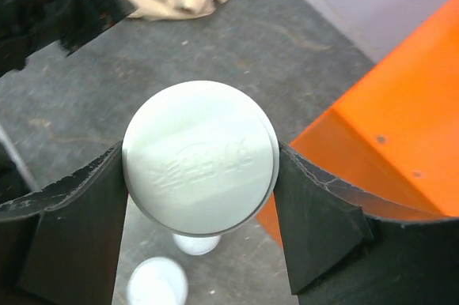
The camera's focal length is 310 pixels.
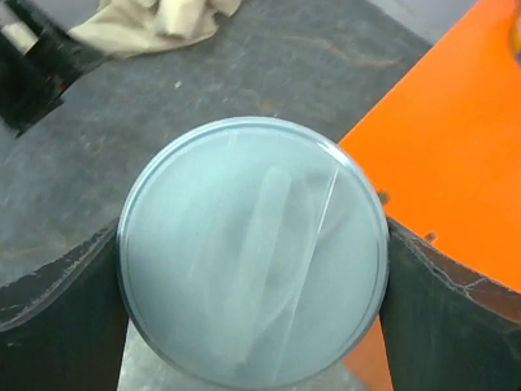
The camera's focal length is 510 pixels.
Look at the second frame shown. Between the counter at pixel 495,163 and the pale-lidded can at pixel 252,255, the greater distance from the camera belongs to the counter.
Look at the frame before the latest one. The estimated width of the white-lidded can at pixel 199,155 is 67 millimeters.
